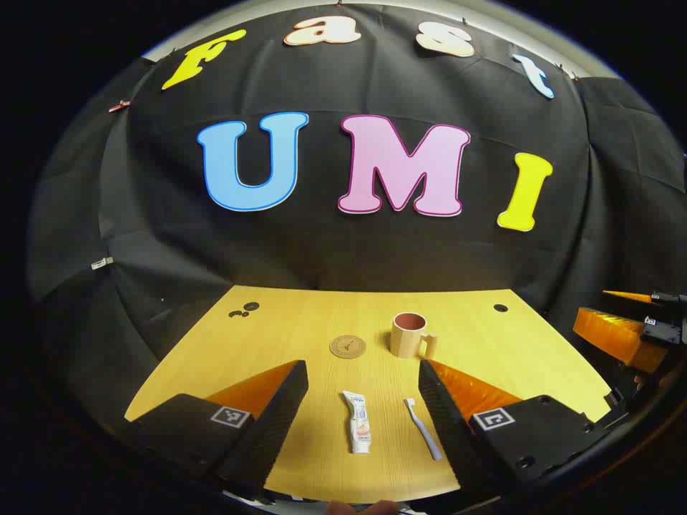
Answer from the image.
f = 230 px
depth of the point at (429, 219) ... 0.628 metres
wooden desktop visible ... YES
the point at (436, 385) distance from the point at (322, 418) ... 0.336 metres
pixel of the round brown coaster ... (347, 347)
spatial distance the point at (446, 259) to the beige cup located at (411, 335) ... 0.374 metres
